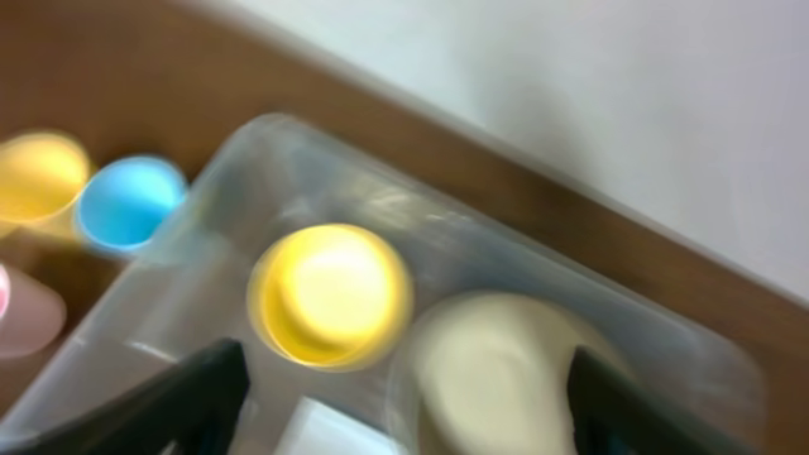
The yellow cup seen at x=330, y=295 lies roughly 27.3 cm from the fingertips.
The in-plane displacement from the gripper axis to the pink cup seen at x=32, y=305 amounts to 28.2 cm to the left and 11.3 cm down.
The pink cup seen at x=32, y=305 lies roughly 35.5 cm from the fingertips.
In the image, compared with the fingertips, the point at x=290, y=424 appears lower.
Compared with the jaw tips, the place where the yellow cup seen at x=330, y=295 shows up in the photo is higher.
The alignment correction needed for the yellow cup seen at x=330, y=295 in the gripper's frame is 6.3 cm to the left and 13.4 cm down.
